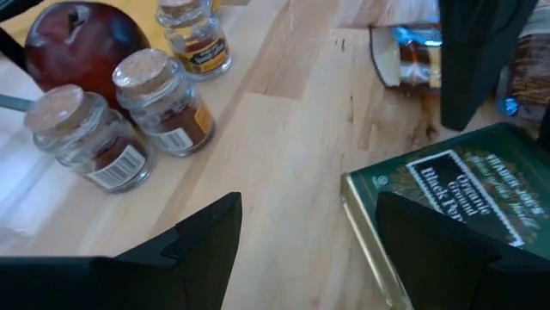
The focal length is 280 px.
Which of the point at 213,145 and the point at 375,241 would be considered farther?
the point at 213,145

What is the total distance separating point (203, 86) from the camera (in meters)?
0.215

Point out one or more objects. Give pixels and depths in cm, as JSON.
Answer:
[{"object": "dark red apple", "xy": [85, 34], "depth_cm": 15.0}]

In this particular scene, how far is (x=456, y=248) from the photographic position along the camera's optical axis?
0.205ft

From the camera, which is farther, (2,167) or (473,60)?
(2,167)

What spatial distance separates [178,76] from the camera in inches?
5.82

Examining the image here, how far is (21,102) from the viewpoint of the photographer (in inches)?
9.43

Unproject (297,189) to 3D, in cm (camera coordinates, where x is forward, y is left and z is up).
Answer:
(15.7, -1.1, -1.8)

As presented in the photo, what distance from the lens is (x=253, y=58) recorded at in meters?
0.223

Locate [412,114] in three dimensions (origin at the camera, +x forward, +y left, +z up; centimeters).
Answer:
(17.3, -8.5, 2.7)

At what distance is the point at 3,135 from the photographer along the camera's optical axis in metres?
0.222

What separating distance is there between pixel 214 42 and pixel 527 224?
0.201 m

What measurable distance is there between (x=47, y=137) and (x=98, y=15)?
0.251 ft

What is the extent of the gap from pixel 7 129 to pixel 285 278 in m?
0.256

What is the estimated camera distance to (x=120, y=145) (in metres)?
0.155

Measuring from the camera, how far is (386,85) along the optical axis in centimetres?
18.6

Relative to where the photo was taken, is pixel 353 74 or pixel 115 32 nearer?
pixel 115 32

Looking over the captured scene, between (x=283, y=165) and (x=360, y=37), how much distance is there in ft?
0.421
